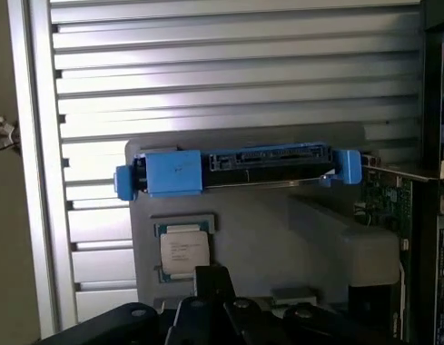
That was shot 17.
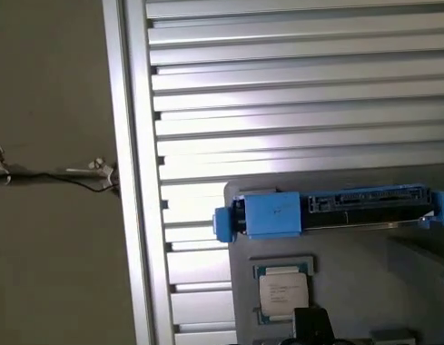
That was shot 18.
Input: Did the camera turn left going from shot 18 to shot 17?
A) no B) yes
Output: A
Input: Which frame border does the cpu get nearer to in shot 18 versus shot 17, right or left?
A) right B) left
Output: A
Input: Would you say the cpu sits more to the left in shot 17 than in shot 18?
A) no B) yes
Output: B
